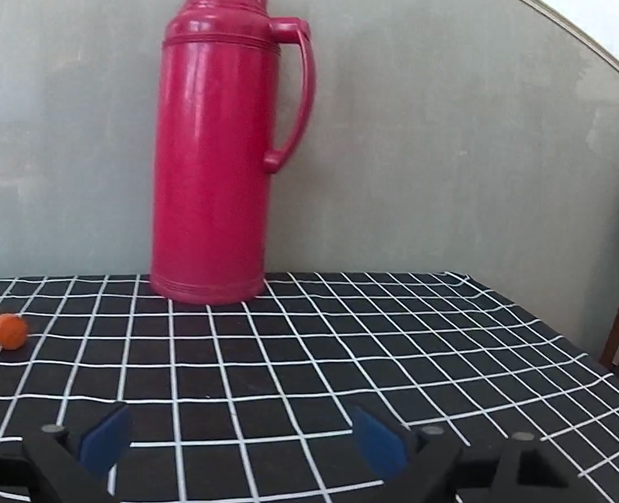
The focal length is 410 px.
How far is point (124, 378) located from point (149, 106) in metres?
0.35

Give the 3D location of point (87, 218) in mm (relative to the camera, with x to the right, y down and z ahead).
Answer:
(-280, -49, 479)

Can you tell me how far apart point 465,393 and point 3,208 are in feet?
1.86

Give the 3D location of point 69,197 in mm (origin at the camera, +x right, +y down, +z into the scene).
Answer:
(-298, -78, 465)

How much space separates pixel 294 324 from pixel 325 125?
0.949ft

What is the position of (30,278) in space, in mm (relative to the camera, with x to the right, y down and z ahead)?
(-339, 24, 429)

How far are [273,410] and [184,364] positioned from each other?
8.8 centimetres

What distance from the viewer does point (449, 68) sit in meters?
0.60

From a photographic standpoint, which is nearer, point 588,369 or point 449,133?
point 588,369

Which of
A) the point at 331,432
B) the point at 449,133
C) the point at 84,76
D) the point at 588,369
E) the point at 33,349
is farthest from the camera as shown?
the point at 449,133

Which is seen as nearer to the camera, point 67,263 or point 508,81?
point 67,263

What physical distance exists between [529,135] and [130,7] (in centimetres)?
68.3

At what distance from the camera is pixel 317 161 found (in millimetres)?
567

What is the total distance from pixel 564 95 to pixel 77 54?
0.86 m

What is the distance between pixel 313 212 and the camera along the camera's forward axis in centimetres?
58.4

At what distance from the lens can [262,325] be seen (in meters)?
0.40

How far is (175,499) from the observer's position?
0.18m

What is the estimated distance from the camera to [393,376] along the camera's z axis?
1.118 feet

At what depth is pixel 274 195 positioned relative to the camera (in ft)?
1.83

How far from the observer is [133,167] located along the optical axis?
1.594 feet

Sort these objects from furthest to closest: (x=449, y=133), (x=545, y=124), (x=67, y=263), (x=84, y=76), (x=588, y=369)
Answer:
(x=545, y=124) > (x=449, y=133) > (x=67, y=263) > (x=84, y=76) > (x=588, y=369)

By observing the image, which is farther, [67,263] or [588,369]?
[67,263]

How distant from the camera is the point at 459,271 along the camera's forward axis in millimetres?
703
